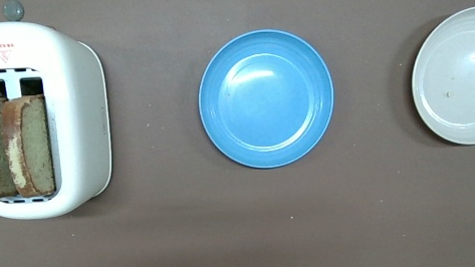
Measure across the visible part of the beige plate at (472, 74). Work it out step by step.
Physical span: about 20.0 cm
Edge pixels: (469, 8), (469, 145)
Span in the image = 145 - 8 = 137 px
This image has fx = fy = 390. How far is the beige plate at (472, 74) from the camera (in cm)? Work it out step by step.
Depth = focal length * physical span / span in the image = 390 * 20.0 / 137 = 56.9 cm
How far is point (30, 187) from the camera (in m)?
0.394
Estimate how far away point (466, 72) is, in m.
0.583
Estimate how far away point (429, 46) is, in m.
0.570
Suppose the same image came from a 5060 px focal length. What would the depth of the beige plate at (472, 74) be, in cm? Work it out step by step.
Depth = focal length * physical span / span in the image = 5060 * 20.0 / 137 = 738.7 cm
